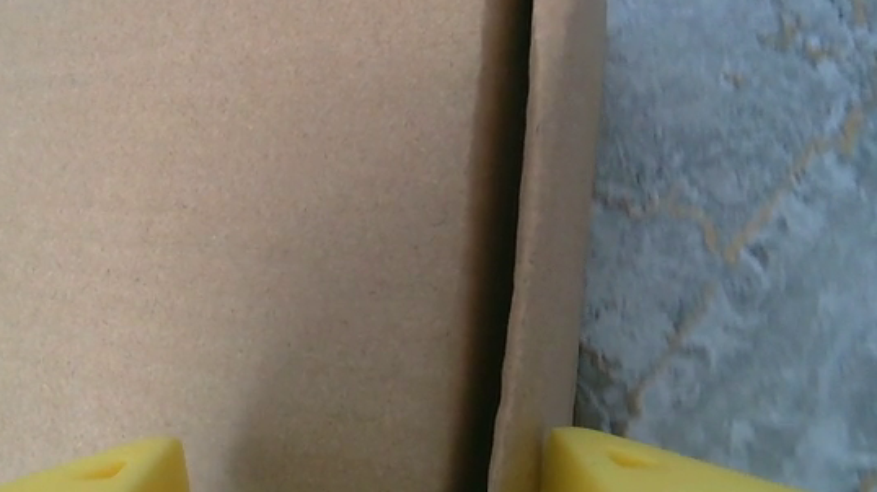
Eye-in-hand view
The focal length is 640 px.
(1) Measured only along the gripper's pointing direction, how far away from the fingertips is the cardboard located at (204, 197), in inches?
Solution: 1.5 in or so.
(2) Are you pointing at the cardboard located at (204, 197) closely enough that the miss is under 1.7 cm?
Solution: nope
